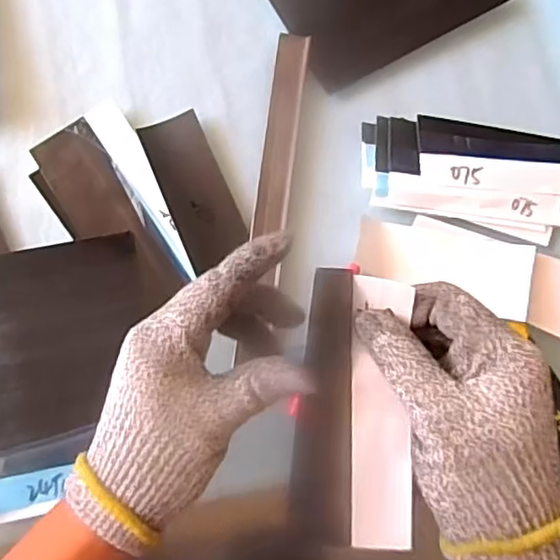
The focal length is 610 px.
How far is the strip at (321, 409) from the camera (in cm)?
30.4
